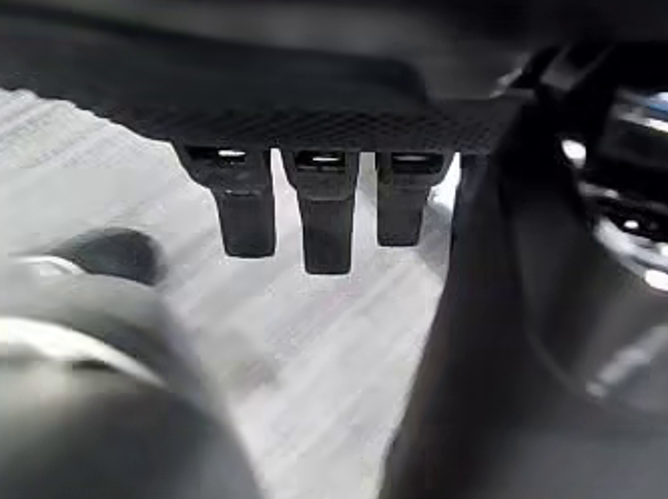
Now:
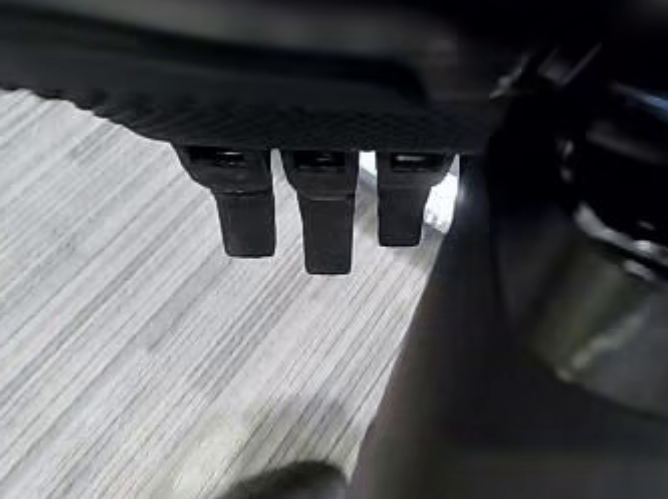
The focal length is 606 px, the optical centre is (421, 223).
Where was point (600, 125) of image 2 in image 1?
on the gripper
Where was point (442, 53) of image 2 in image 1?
on the gripper
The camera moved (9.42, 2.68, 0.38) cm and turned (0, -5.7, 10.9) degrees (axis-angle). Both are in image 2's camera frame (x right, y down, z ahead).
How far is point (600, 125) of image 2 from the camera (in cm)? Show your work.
Match in image 1: it moves with the camera, so can't triangulate
Depth: about 6.8 cm
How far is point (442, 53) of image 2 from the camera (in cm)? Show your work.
Match in image 1: it moves with the camera, so can't triangulate
Depth: about 6.4 cm
